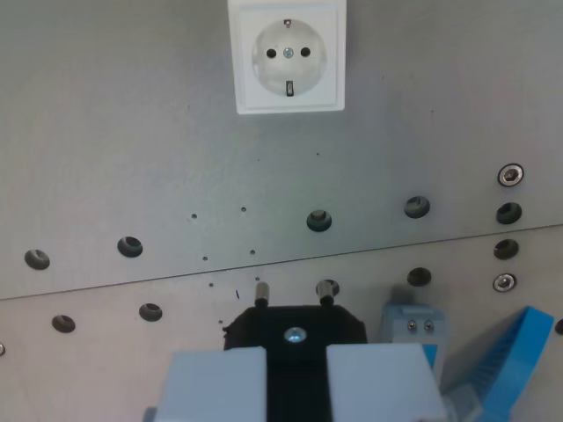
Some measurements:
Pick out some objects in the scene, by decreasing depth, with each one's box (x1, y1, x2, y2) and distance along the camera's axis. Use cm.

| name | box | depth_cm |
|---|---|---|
| light blue plastic block | [379, 305, 450, 385] | 39.4 |
| white power socket | [229, 0, 347, 114] | 30.0 |

